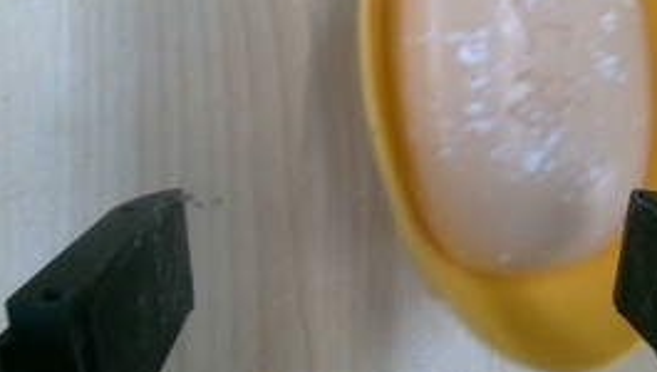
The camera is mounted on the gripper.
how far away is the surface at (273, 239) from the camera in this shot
16.3 cm
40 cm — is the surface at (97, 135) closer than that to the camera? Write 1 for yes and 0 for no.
1
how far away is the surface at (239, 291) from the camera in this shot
16.4 cm
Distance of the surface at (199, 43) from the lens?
16.1 cm
